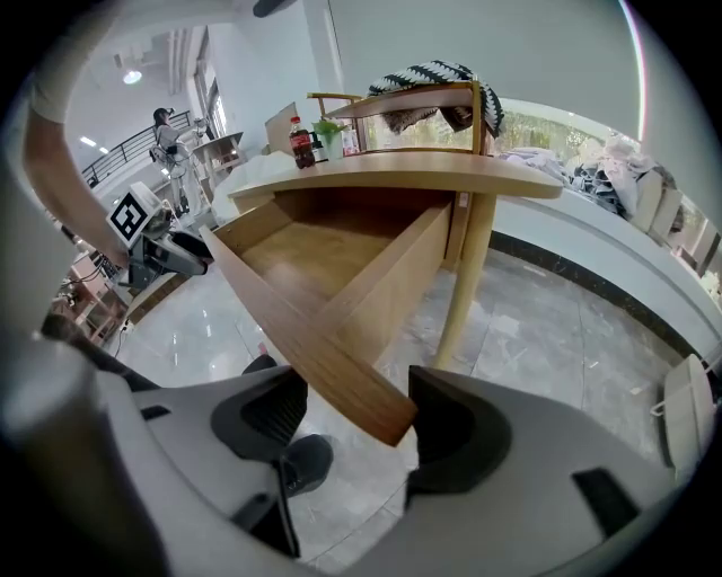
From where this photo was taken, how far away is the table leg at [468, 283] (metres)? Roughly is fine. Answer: Around 0.23 metres.
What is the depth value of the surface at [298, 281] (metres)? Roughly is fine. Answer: Around 0.17 metres.
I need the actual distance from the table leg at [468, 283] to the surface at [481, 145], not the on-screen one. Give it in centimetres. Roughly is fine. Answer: Around 53 centimetres.
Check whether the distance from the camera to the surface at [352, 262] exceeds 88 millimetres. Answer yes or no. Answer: Yes.
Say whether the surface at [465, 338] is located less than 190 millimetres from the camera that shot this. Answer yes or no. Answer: No.
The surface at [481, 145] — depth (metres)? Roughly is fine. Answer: Around 0.39 metres.
